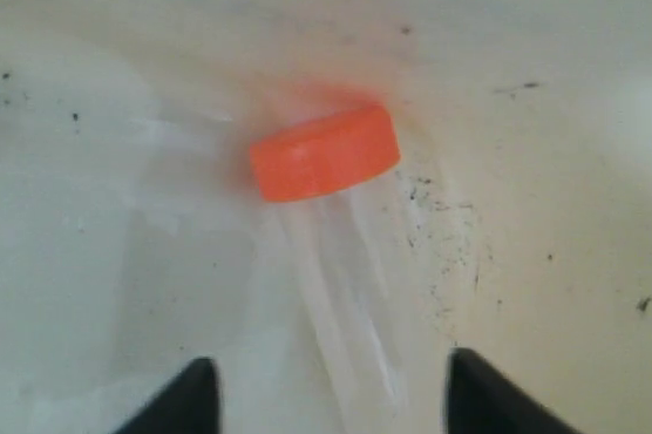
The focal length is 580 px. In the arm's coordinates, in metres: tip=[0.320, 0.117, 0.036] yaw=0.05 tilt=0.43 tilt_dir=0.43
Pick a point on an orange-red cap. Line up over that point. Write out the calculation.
Orange-red cap: at (319, 157)
Spot straight below the gripper: (272, 333)
Gap right in the picture ≈ 0.002 m
Gap up in the picture ≈ 0.048 m
Picture right, in the arm's axes = (cos(yaw), sin(yaw)) = (cos(0.05), sin(0.05)) = (0.999, 0.050)
Picture up, in the arm's axes = (-sin(yaw), cos(yaw)) = (-0.050, 0.999)
Move = gap right * picture right + gap up * picture up = 0.002 * (0.999, 0.050) + 0.048 * (-0.050, 0.999) = (0.000, 0.048) m
Goal = tip + move = (0.320, 0.117) + (0.000, 0.048) = (0.320, 0.165) m
Distance to move = sqrt(0.000^2 + 0.048^2) = 0.048 m
Lined up already (within 0.02 m)? 0.048 >= 0.02, so no
